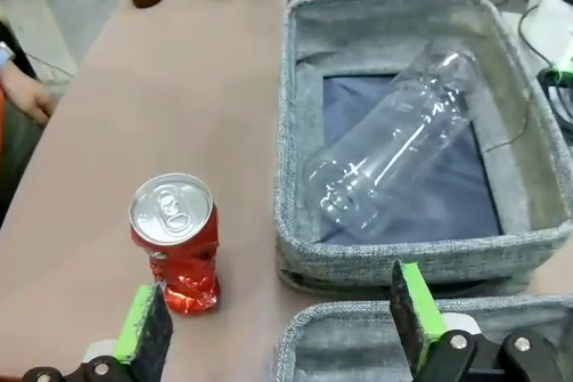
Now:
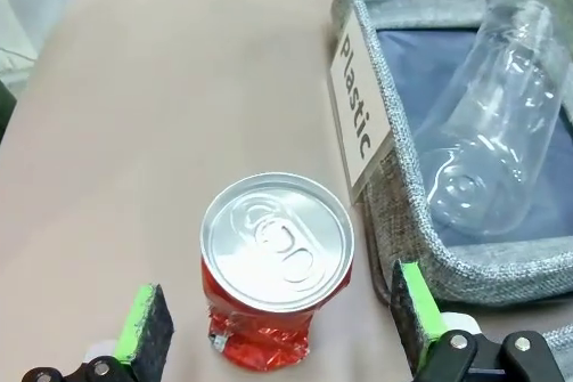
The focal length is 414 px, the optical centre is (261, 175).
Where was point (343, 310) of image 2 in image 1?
[254, 281]
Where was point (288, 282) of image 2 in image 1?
[172, 232]
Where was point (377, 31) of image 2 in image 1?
[325, 78]
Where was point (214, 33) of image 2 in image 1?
[203, 74]
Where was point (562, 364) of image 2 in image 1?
[395, 336]
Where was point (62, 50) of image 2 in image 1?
[90, 79]
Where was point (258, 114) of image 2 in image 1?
[222, 139]
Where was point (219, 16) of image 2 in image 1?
[210, 60]
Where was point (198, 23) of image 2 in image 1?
[193, 65]
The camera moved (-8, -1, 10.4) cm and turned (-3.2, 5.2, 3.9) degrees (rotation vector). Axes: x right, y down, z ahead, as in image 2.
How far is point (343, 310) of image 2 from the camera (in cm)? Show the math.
Same point in image 1: (254, 281)
Lens distortion: too large to triangulate
Estimated depth ≈ 23.4 cm
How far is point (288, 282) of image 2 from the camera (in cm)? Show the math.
Same point in image 1: (172, 232)
Lens distortion: small
With the camera's turn undone = (172, 232) rotated by (3.2, -5.2, -3.9) degrees = (136, 217)
Shift in x = 136 - 288 = -152 px
Pixels from centre = 136 - 261 = -125 px
Depth = (focal length * move right - pixels from centre * move ahead) / shift = (414 * (-8) - (-125) * 10.4) / (-152) = (-3312 - (-1300)) / (-152) = -2012 / (-152) = 13.2 cm
